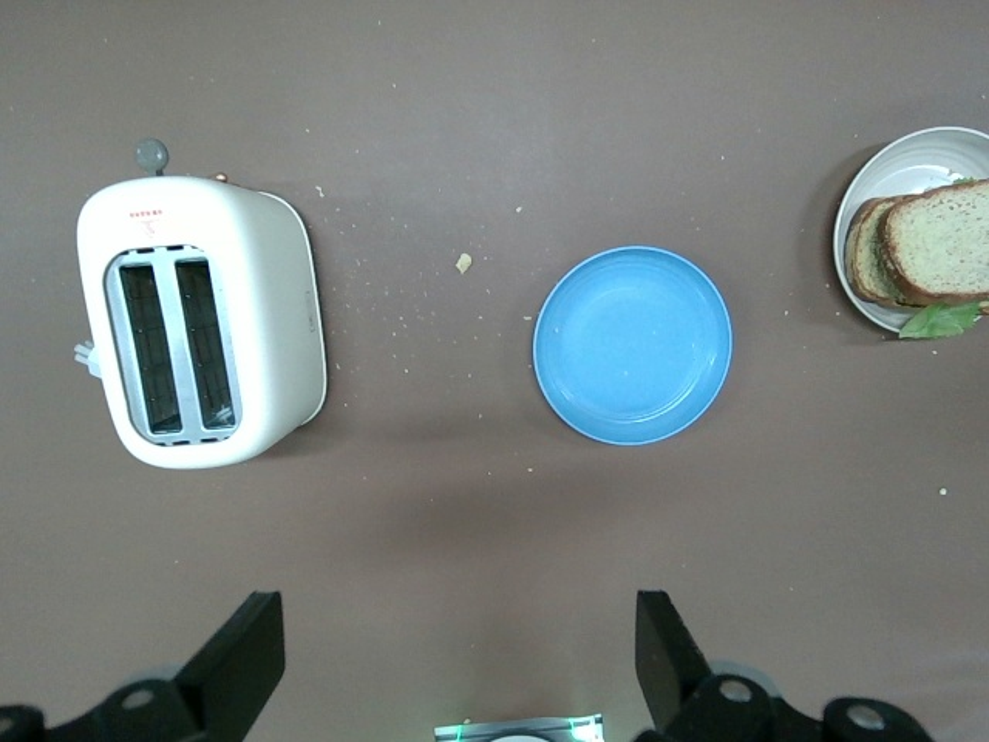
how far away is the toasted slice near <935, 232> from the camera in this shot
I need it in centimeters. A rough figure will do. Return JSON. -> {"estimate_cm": 54}
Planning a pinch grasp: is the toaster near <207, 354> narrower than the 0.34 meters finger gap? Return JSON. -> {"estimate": true}
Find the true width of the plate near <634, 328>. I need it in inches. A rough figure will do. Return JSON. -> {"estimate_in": 8}
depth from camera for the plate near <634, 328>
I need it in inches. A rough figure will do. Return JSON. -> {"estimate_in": 24}
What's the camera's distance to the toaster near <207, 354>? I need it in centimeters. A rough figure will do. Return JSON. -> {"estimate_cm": 48}
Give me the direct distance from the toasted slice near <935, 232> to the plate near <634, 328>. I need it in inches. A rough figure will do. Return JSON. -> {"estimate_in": 11}
